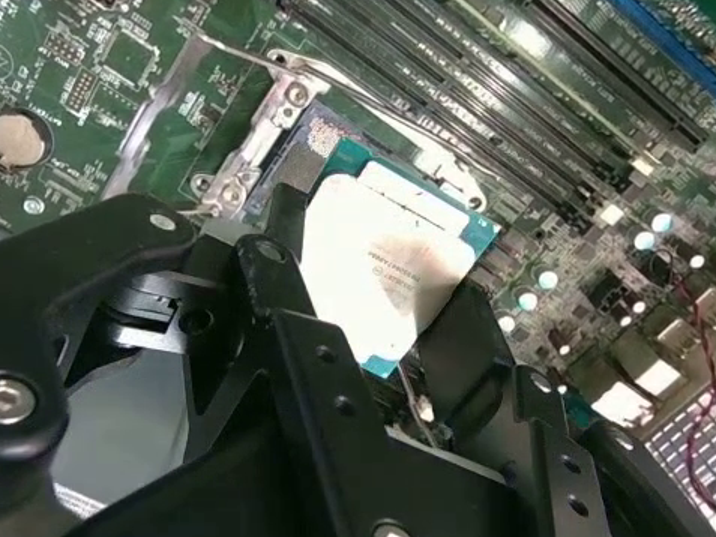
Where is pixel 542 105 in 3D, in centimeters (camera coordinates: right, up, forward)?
(6.9, 6.1, 22.8)

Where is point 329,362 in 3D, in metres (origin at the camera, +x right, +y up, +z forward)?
(-0.004, -0.014, 0.090)

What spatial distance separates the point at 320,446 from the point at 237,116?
0.586ft

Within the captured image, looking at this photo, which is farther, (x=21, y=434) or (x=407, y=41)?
(x=407, y=41)

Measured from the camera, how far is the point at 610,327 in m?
0.274

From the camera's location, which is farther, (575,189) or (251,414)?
(575,189)

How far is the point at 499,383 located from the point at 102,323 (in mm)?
81

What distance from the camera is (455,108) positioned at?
22.7 centimetres

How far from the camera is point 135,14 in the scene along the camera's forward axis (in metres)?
0.210

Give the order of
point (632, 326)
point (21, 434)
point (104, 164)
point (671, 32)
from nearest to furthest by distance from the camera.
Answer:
point (21, 434) < point (671, 32) < point (104, 164) < point (632, 326)

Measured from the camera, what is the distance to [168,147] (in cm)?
23.0

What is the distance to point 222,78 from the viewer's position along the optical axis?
8.67 inches

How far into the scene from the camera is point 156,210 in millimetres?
109

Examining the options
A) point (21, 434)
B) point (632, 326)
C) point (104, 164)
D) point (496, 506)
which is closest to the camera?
point (21, 434)

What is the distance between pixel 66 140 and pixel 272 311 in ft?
0.575

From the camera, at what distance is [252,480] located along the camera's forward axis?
0.072 m

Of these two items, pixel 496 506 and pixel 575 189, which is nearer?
pixel 496 506

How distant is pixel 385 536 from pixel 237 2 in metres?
0.196

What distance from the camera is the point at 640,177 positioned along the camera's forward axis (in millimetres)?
227

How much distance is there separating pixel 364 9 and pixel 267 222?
4.31 inches

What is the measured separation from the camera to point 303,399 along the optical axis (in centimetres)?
7.8

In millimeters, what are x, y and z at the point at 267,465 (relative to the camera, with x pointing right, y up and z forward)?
(-12, -25, 75)

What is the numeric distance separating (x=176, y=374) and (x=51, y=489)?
184mm
